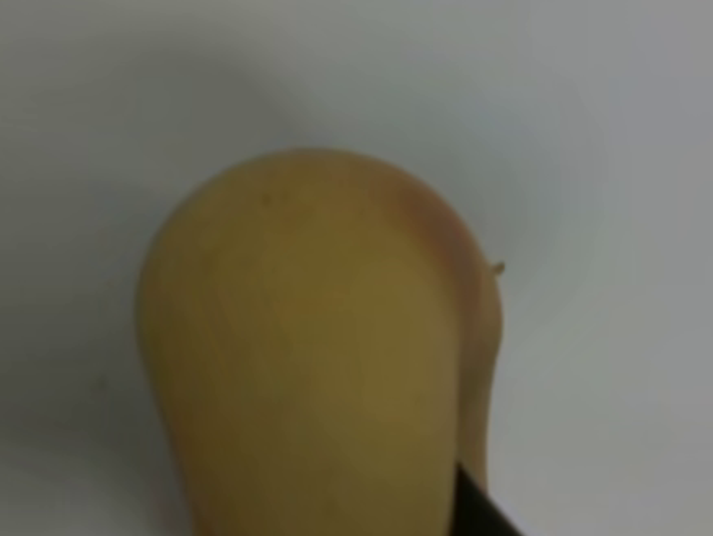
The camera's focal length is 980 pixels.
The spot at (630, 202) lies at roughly 0.183 m from the camera.
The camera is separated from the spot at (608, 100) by 0.180 m.
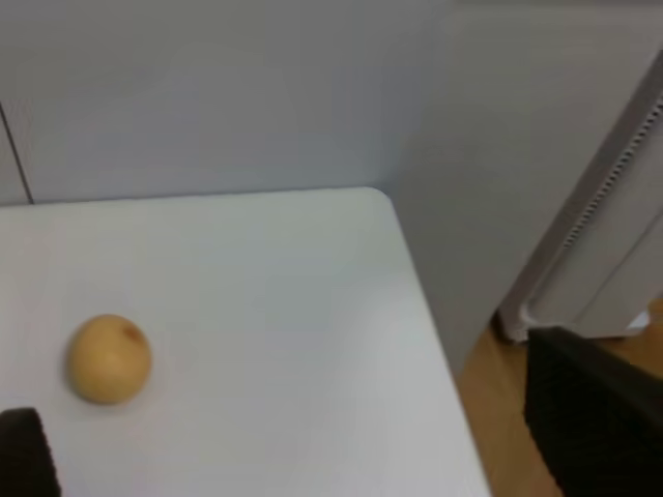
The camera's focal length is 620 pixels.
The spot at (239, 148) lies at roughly 0.573 m from the camera.
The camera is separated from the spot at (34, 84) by 0.482 m.
